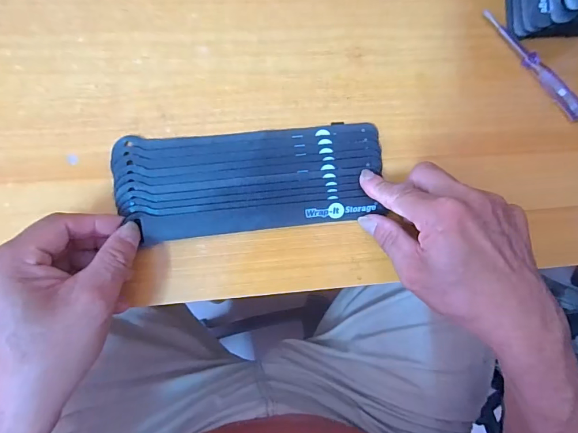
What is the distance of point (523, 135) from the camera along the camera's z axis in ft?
1.063

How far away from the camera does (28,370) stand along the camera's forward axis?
0.226 meters

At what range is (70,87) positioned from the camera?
0.983 ft

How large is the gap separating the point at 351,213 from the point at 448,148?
9.8cm

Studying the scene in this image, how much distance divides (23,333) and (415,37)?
0.340 metres

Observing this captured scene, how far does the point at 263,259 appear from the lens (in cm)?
30.8

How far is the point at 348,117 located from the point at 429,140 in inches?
2.73

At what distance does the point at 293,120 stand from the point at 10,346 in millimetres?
231

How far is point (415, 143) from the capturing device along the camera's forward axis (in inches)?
12.39

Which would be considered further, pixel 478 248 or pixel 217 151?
pixel 217 151

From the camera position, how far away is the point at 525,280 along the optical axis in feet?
0.779

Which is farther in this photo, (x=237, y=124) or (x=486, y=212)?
(x=237, y=124)

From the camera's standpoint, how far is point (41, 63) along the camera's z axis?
11.75 inches

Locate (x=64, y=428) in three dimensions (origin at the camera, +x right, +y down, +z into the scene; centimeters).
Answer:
(-18.6, 17.6, 33.9)

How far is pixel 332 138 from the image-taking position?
0.308 metres

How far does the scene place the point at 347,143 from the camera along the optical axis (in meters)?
0.308

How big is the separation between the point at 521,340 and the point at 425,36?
9.51 inches

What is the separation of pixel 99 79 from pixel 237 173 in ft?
0.404

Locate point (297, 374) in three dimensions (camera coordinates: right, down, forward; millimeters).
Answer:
(9, 164, 405)

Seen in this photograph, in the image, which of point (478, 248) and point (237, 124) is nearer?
point (478, 248)

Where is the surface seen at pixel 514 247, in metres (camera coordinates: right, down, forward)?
(0.147, 0.020, 0.247)
